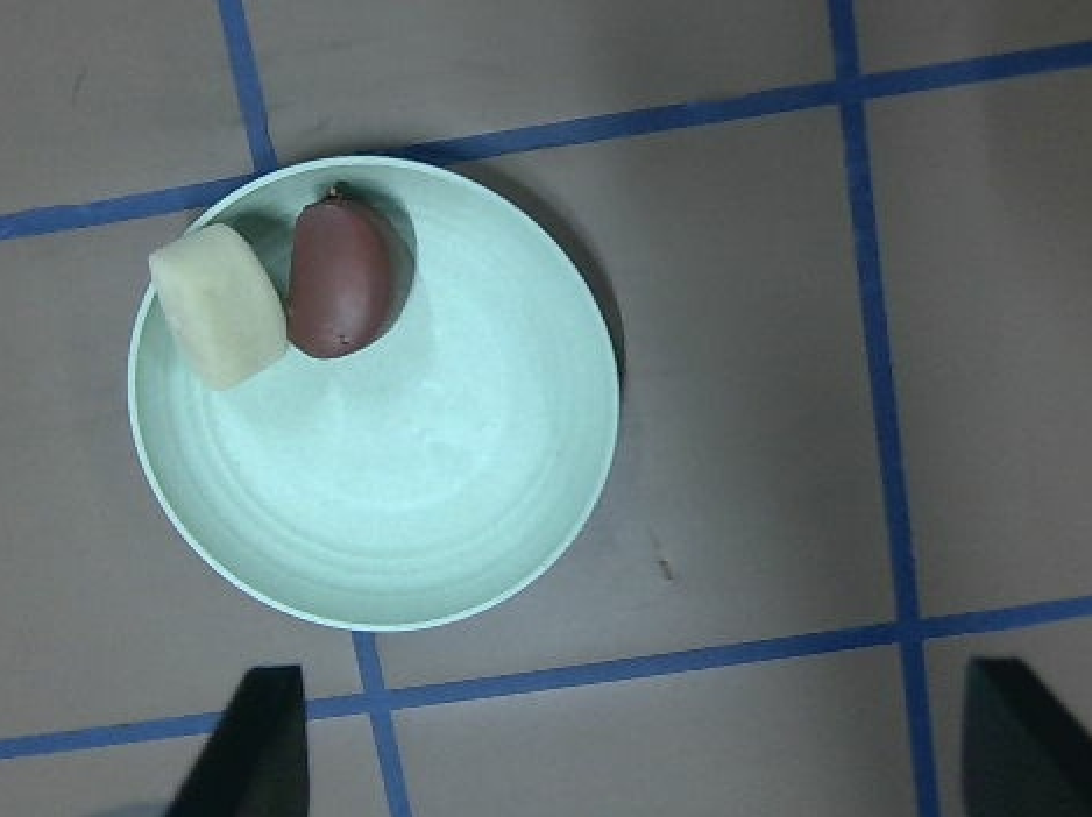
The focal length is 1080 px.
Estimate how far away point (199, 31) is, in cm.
44.3
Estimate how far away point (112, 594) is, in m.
0.488
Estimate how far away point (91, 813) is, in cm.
50.8
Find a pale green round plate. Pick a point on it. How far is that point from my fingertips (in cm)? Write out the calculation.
Where the fingertips would meet: pixel (627, 689), depth ≈ 16.0 cm
Pale green round plate: pixel (385, 489), depth ≈ 47.2 cm
Forward = object depth − fingertip depth = 47.2 − 16.0 = 31.2 cm
Right of the fingertips ≈ -8.2 cm
Down from the fingertips ≈ 2.5 cm
Distance = √(forward² + right² + down²) = √(31.2² + (-8.2)² + 2.5²) = 32.4 cm
